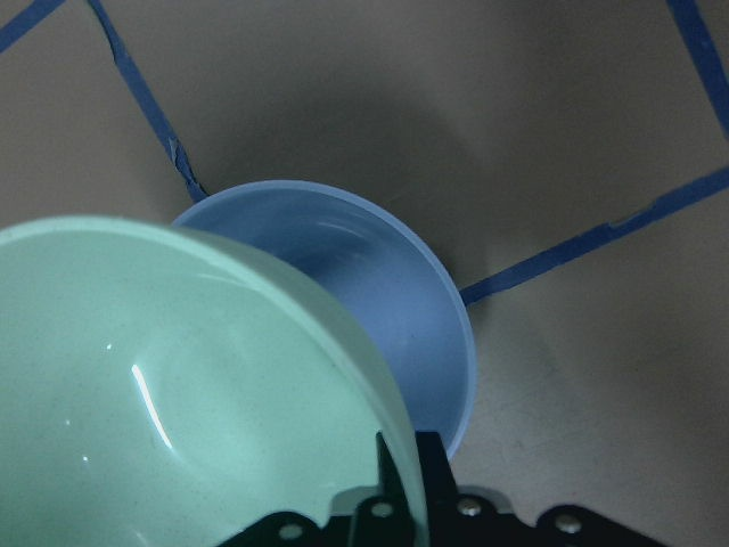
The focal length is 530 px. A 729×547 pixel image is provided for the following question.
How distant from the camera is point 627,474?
29.8 cm

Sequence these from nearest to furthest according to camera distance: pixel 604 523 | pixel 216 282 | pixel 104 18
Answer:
pixel 604 523
pixel 216 282
pixel 104 18

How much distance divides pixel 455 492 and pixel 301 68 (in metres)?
0.219

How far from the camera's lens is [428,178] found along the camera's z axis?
272 millimetres

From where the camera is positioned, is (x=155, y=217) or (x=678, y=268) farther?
(x=155, y=217)

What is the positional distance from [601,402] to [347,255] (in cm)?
15.9

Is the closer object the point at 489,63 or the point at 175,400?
the point at 175,400

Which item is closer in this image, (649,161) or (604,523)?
(604,523)

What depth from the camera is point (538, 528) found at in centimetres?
10.7

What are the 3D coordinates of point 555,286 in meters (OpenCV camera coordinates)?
(0.094, 0.008, 0.275)

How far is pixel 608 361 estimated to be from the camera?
282 millimetres

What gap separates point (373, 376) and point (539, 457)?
0.650 feet

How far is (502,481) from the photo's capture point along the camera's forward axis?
1.027ft

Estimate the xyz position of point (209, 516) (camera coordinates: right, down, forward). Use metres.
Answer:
(-0.060, 0.089, 0.193)

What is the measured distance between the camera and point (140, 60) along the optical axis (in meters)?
0.278

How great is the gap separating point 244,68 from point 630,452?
0.958ft

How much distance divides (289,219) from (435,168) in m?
0.078

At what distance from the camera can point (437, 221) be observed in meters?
0.278

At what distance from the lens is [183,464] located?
7.71 inches

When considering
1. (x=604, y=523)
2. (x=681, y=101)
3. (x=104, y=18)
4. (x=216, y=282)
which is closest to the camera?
(x=604, y=523)

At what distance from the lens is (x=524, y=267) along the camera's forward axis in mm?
275

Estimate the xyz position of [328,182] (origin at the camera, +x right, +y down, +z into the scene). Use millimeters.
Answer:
(-24, -47, 282)

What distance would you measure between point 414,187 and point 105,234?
0.153 metres
